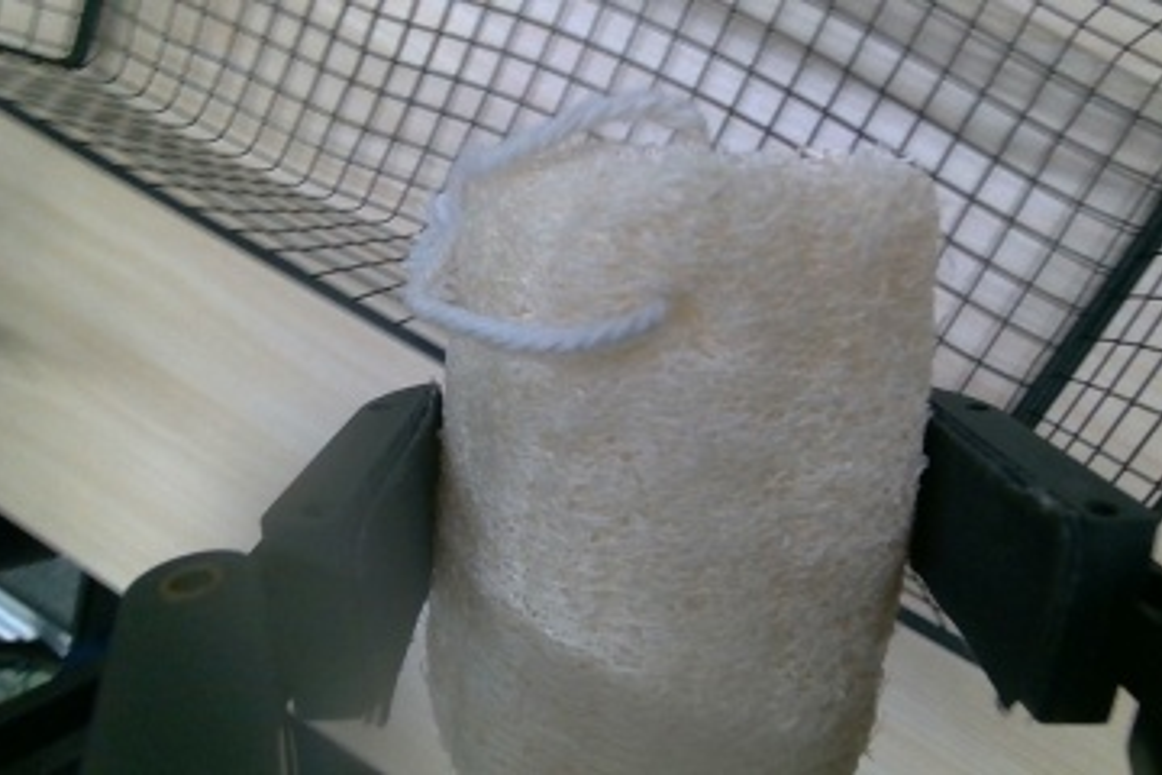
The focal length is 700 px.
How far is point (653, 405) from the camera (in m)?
0.071
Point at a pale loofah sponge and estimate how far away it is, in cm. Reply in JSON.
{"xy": [685, 463], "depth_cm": 7.2}
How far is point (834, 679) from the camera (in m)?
0.080
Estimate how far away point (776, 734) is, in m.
0.080
